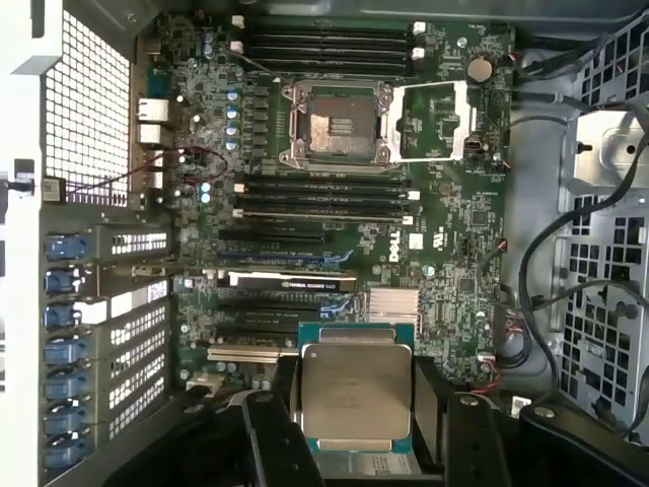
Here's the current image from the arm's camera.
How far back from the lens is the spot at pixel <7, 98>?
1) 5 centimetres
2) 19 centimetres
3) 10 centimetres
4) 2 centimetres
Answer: 2) 19 centimetres
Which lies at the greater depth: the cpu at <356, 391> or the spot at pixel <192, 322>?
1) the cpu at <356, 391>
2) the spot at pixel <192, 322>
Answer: 2) the spot at pixel <192, 322>
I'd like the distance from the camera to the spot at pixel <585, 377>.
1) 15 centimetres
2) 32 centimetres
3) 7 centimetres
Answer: 2) 32 centimetres
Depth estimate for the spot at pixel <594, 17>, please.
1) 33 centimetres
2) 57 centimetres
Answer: 1) 33 centimetres
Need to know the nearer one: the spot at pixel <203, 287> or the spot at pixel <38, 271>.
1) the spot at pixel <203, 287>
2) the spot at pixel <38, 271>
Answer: 2) the spot at pixel <38, 271>
